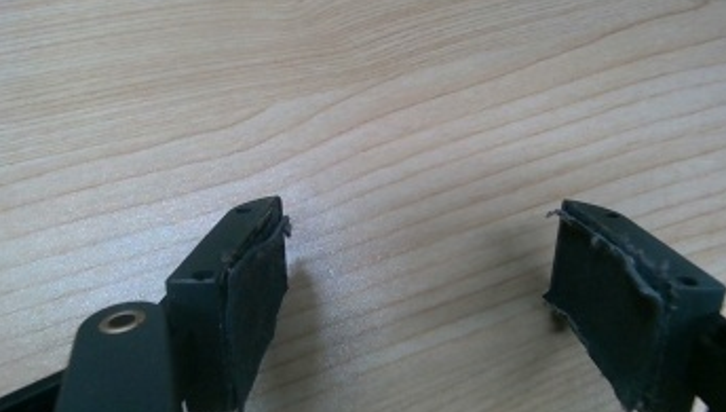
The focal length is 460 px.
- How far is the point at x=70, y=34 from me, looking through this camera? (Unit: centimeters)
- About 15.3 centimeters from the camera.
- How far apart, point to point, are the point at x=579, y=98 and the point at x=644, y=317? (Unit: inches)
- 3.5 inches
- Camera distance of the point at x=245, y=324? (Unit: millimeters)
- Its depth is about 73 millimeters.
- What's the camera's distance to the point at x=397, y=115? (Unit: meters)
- It's 0.135 meters away.
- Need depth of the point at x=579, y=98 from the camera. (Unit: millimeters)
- Maybe 137 millimeters.
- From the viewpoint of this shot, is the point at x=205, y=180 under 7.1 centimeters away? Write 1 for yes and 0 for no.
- 0
